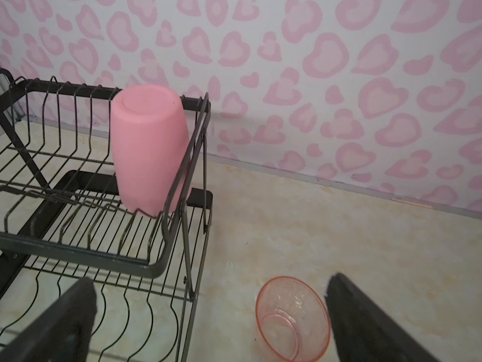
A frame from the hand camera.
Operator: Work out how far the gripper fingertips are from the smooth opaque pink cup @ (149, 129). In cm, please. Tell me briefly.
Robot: I'd put it at 13.1 cm.
